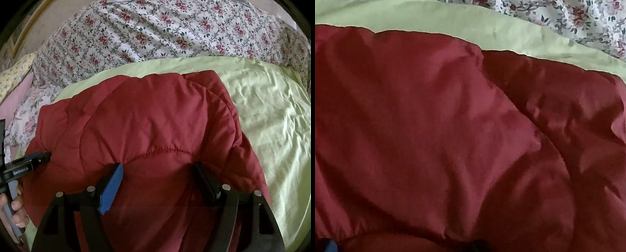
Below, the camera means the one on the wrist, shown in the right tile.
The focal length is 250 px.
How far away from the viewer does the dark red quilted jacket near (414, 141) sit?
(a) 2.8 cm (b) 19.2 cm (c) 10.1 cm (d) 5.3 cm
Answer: (c) 10.1 cm
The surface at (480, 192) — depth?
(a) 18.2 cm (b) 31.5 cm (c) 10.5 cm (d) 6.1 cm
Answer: (c) 10.5 cm
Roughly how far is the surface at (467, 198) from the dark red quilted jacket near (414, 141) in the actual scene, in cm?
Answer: 3.2 cm
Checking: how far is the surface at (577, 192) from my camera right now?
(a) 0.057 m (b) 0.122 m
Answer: (b) 0.122 m
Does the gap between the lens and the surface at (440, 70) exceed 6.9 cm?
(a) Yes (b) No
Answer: (a) Yes
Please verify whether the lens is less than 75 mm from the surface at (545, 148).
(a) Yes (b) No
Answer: (b) No
